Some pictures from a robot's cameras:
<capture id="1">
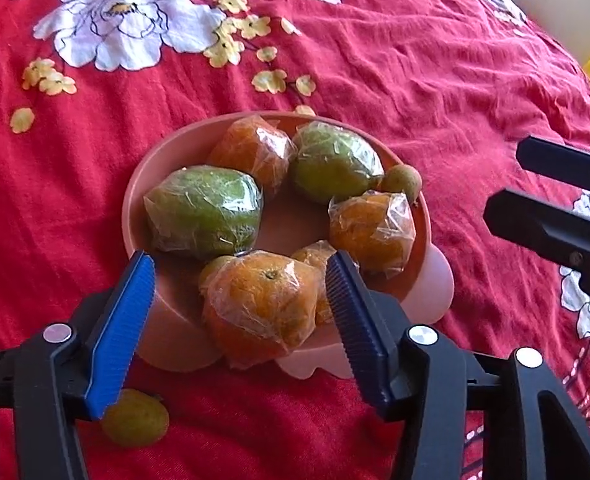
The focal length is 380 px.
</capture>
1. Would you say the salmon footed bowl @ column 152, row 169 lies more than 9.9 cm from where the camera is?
Yes
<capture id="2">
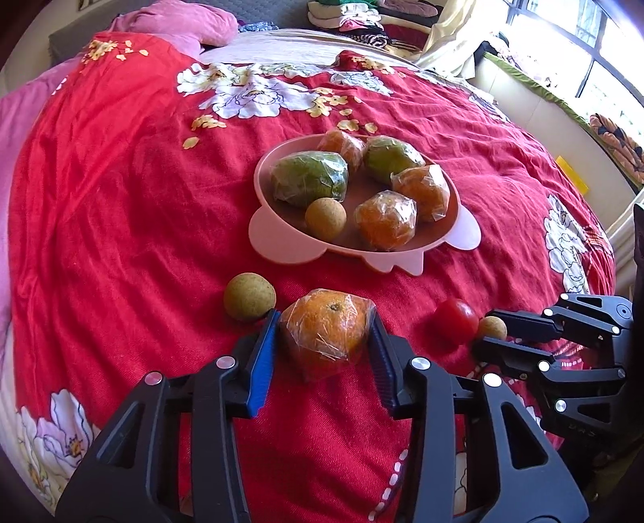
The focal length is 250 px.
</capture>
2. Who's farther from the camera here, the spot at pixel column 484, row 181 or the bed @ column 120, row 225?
The spot at pixel column 484, row 181
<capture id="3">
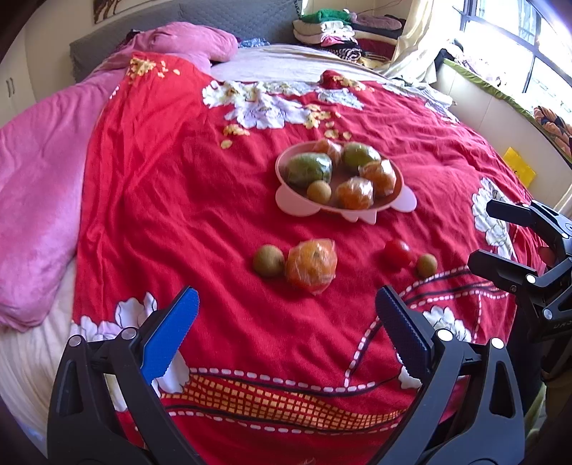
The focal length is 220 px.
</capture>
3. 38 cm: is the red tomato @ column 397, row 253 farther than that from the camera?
No
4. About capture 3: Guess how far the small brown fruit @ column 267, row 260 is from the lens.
Approximately 17.4 cm
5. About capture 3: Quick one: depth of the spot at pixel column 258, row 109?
Approximately 35.8 cm
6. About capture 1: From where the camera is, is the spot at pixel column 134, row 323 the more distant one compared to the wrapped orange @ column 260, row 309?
No
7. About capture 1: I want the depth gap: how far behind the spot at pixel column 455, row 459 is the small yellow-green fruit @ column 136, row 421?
Approximately 7.4 cm
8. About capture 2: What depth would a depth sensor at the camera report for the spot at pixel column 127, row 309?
Approximately 10.5 cm
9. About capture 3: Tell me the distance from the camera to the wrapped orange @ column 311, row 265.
Approximately 16.0 cm
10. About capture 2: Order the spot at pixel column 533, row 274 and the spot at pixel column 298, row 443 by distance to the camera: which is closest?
The spot at pixel column 298, row 443
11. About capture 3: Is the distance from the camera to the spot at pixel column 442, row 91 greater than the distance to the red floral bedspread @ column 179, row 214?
Yes
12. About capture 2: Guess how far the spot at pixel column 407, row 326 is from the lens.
Approximately 12.9 cm
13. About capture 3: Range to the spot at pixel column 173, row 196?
Approximately 23.3 cm
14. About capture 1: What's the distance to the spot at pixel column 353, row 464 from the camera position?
Approximately 15.6 cm
